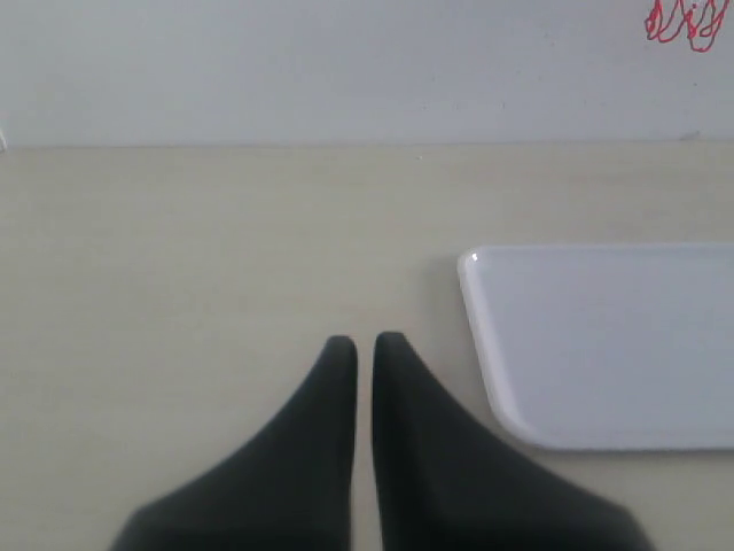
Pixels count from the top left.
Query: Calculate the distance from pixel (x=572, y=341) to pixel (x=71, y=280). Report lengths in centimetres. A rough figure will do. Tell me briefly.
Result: Around 39 cm, point to point.
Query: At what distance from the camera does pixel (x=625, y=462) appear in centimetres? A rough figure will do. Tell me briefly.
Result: About 31 cm.
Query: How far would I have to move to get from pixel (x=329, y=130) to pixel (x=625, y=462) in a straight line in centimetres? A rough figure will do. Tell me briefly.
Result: Just about 48 cm.
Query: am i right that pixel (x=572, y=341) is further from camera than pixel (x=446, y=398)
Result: Yes.
